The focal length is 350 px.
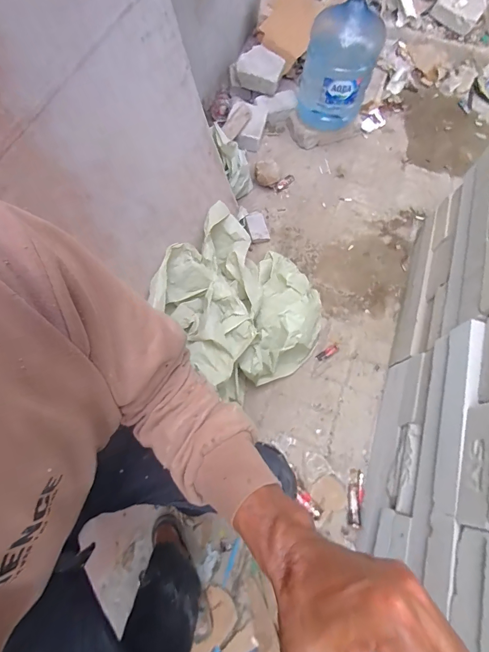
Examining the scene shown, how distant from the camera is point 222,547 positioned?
0.934m

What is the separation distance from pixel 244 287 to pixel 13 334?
33.33 inches

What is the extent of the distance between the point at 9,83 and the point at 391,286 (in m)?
1.163

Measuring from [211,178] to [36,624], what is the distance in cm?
109.2

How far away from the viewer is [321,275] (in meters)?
1.238

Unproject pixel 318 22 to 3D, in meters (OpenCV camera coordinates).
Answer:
(0.265, -1.095, 1.185)

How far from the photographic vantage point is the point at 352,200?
1.368m

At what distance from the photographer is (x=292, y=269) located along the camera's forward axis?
118.4 centimetres

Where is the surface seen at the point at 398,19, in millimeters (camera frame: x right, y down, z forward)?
(760, -1518, 1635)

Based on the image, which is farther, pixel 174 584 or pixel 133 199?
pixel 133 199

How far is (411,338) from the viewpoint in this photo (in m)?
1.061

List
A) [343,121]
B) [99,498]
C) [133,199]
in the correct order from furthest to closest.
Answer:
[343,121], [133,199], [99,498]

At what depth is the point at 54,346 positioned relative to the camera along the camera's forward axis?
21.6cm

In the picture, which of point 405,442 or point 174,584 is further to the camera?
point 405,442

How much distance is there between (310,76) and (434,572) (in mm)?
1580

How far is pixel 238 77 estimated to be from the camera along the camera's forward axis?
148.1 centimetres

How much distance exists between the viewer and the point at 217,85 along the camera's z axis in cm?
152.2

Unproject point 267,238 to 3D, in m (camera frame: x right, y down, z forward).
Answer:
(0.084, -0.325, 1.257)

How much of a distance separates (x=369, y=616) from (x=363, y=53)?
4.767ft

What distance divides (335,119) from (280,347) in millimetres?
958

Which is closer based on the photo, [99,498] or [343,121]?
[99,498]

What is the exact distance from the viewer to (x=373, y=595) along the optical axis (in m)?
0.220

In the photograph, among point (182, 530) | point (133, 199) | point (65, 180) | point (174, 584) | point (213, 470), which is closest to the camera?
point (213, 470)
